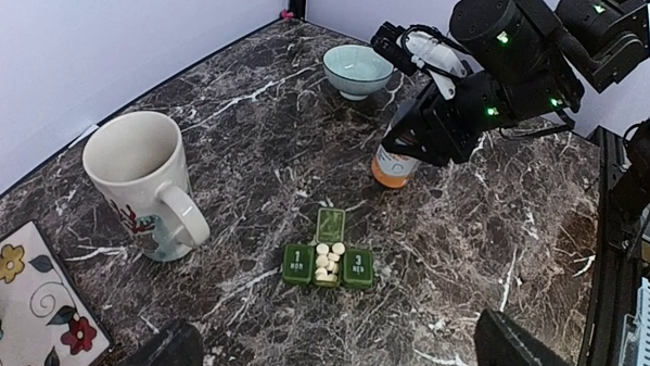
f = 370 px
Q: how far the mug at pixel (135, 159) from gripper fingers
Use inches. Leave out the unit.
A: 12.2
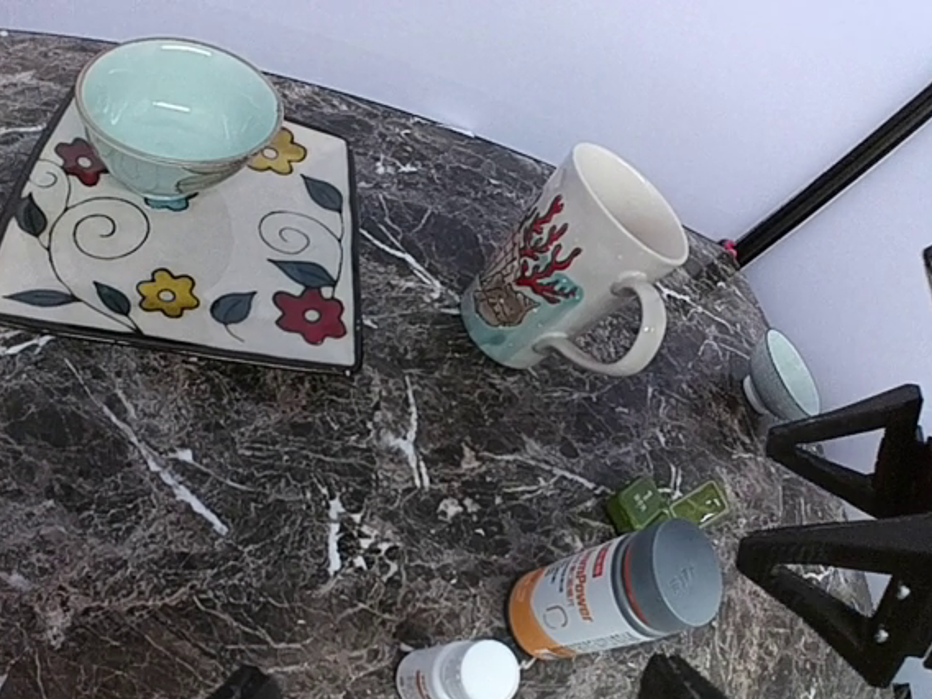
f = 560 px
Q: how far the white bottle at pixel (461, 676) from gripper fingers
Use inches. Leave out the unit.
A: 4.8
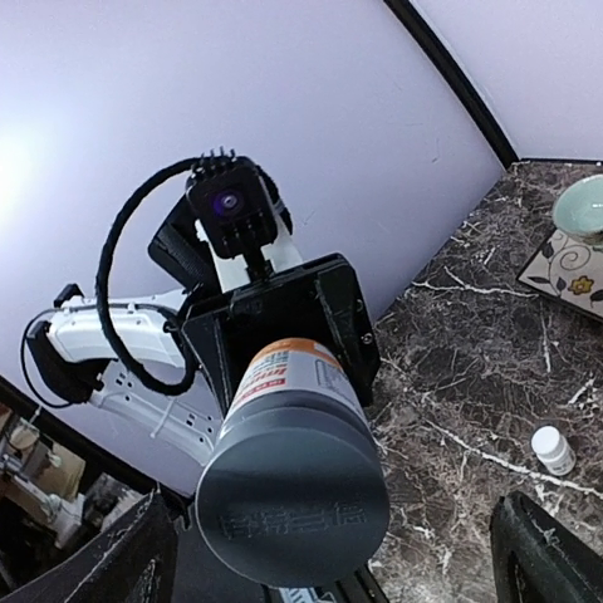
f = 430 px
Q: how far the bottle at pixel (552, 449) from gripper fingers
Use inches. Leave out the unit.
A: 13.2
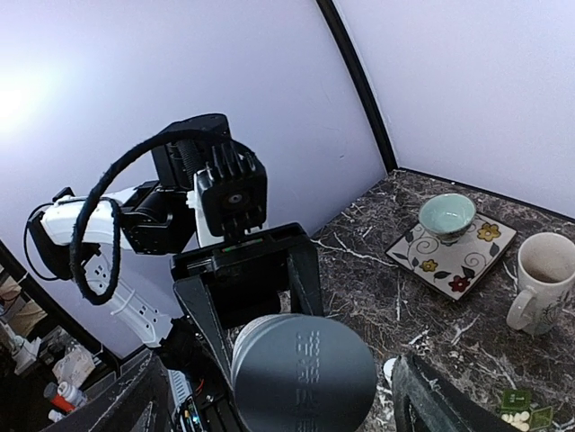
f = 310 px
Q: how far the mug at pixel (545, 258) from gripper fingers
Use inches. Leave out the unit.
A: 17.5
